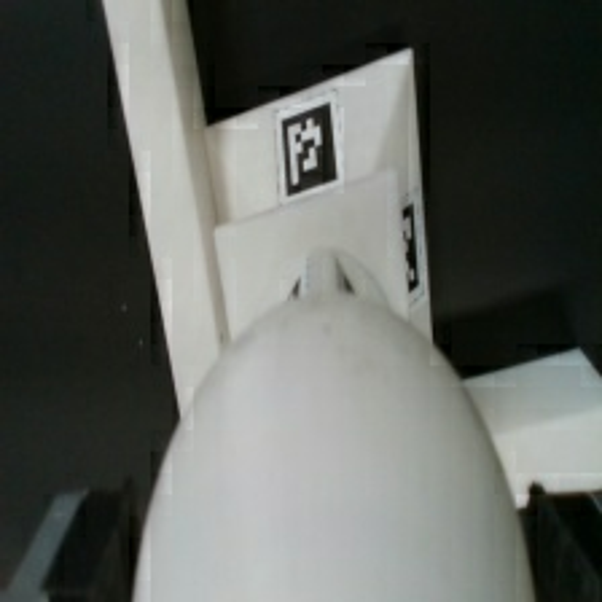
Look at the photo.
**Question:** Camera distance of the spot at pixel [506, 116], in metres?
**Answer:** 0.177 metres, roughly.

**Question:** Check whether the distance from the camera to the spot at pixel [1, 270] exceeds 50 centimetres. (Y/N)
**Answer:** N

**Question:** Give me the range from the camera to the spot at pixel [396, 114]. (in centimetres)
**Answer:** It's roughly 16.5 centimetres from the lens.

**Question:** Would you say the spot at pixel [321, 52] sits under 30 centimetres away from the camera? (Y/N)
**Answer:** Y

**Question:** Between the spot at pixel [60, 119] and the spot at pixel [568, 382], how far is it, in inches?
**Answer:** 9.0 inches

